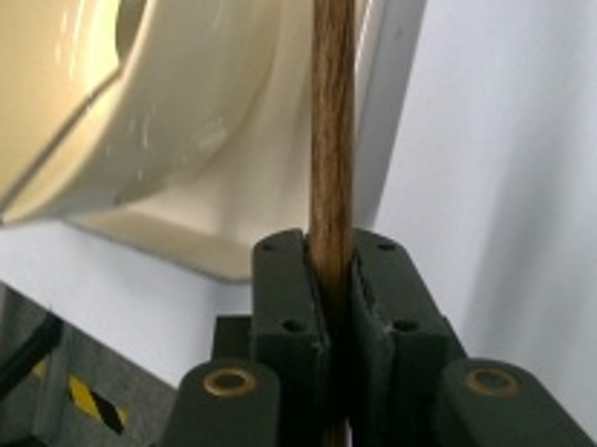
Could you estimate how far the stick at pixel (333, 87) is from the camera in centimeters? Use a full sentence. The stick at pixel (333, 87) is at a depth of 9.1 centimetres.
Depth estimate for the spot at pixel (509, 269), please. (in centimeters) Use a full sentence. Along the camera's viewing axis, the spot at pixel (509, 269) is 14.4 centimetres out.
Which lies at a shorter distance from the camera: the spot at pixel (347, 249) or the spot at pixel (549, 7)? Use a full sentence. Looking at the spot at pixel (347, 249) and the spot at pixel (549, 7), the camera sits closer to the spot at pixel (347, 249).
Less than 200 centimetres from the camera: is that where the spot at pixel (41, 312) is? Yes
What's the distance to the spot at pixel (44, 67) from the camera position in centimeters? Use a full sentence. Measured from the camera, the spot at pixel (44, 67) is 19.9 centimetres away.
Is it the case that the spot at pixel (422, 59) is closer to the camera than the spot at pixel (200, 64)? No
